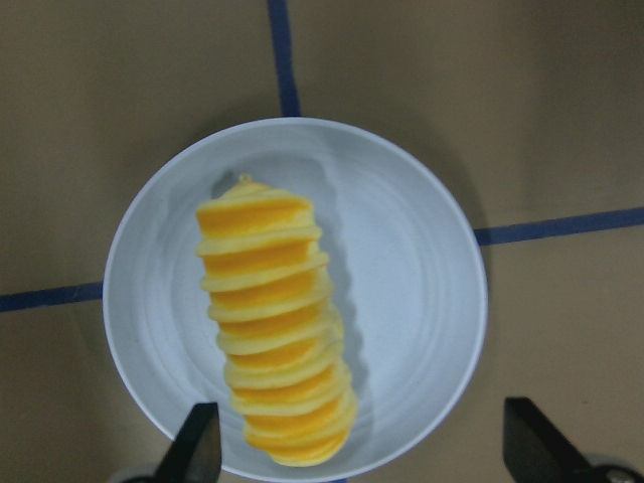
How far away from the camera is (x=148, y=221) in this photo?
0.791ft

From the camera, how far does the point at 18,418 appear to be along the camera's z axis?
11.45 inches

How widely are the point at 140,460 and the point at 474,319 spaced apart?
0.22 metres

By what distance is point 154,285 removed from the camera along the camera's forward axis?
25.9cm

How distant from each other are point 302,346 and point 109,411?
0.482 feet

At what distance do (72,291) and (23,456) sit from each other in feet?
0.39

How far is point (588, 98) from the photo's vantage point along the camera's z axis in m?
0.24

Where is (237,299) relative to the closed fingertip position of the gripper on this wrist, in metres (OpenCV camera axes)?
(-0.051, -0.031, 0.056)

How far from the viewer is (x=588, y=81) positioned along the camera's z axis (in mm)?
242

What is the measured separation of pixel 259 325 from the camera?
0.22m

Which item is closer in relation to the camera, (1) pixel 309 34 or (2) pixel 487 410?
(1) pixel 309 34

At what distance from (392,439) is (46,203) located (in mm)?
236

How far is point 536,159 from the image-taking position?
9.89 inches

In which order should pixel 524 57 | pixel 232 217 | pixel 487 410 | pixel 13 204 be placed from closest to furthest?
pixel 232 217 < pixel 524 57 < pixel 13 204 < pixel 487 410

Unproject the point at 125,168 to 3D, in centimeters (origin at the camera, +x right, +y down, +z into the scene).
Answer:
(-10.9, -4.0, 25.7)

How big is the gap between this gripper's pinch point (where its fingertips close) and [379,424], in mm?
124

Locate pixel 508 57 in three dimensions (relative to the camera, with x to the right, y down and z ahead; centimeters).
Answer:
(9.5, -9.5, 24.1)

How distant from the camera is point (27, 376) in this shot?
0.934ft

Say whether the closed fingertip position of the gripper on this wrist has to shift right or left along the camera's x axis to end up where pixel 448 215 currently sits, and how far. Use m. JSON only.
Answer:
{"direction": "right", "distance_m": 0.051}

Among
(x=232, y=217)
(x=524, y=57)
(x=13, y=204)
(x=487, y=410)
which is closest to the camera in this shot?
(x=232, y=217)

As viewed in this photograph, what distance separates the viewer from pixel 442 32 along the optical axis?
239 mm

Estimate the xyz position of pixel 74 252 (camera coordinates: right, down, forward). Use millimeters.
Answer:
(-143, 6, 268)

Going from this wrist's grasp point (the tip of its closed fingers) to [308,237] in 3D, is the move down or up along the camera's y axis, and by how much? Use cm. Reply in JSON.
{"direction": "up", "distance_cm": 5.9}

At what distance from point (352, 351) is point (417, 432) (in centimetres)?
5.6

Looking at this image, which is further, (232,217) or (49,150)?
(49,150)

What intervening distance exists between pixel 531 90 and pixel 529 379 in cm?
16.5

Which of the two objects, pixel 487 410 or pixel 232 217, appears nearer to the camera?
pixel 232 217
